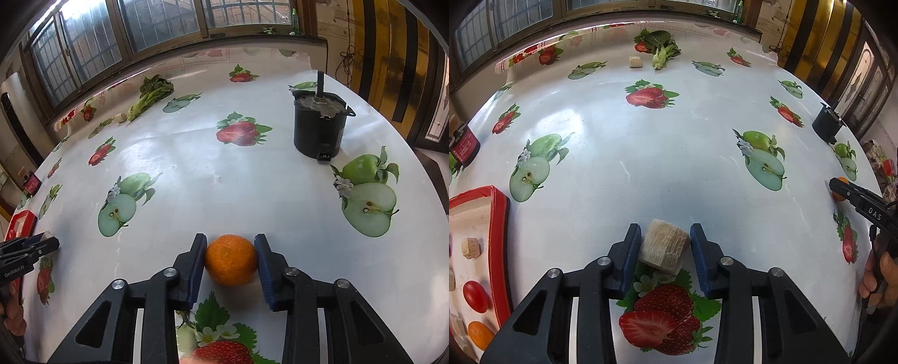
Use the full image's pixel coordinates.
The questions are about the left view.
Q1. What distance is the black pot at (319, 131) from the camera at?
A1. It's 0.150 m away.

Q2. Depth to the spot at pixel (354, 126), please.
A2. That's 0.177 m.

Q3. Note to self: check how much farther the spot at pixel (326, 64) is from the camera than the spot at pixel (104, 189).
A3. It's 0.651 m deeper.

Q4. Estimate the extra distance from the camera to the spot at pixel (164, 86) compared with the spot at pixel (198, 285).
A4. I'd say 0.316 m.

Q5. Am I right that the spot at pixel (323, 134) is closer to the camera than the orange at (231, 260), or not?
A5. Nope

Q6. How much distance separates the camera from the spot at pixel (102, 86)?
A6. I'd say 1.050 m.

